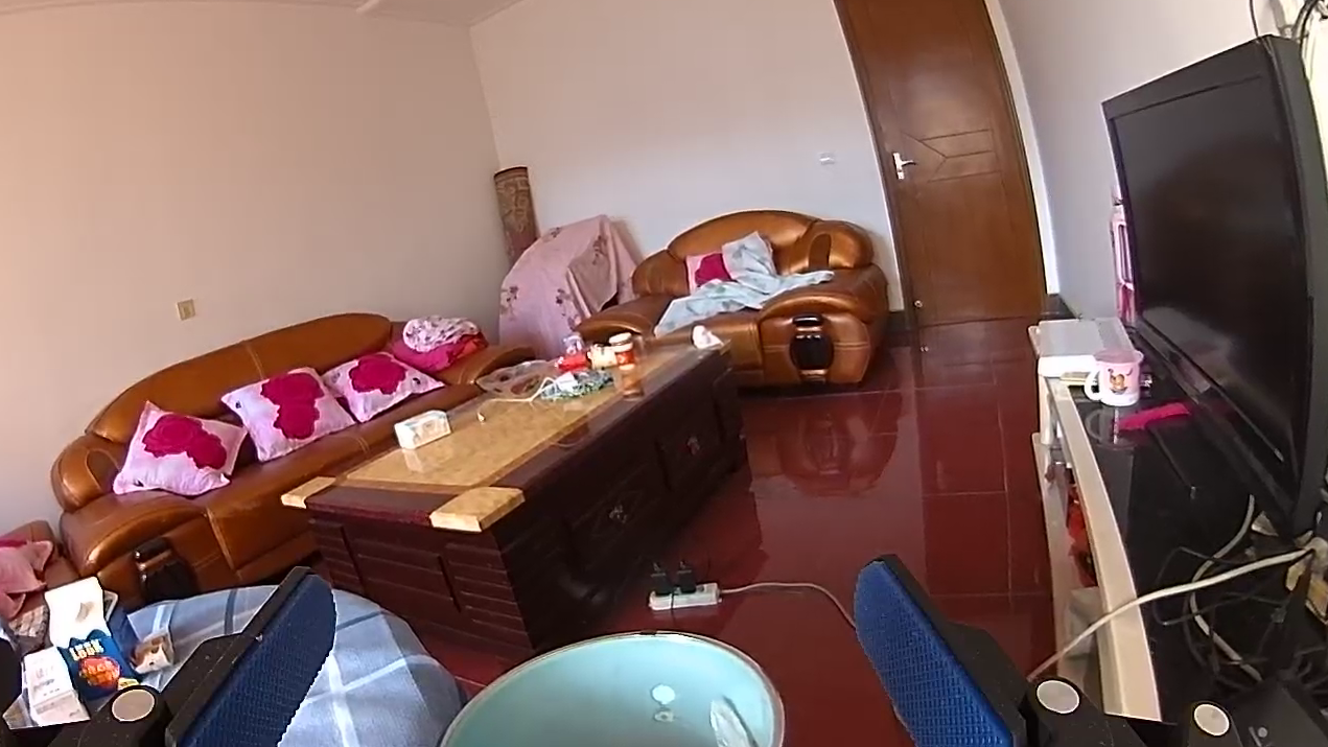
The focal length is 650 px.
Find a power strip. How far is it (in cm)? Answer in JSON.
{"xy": [703, 593], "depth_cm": 145.6}
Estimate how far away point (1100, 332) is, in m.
1.099
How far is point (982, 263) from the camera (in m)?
3.182
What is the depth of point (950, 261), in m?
3.286
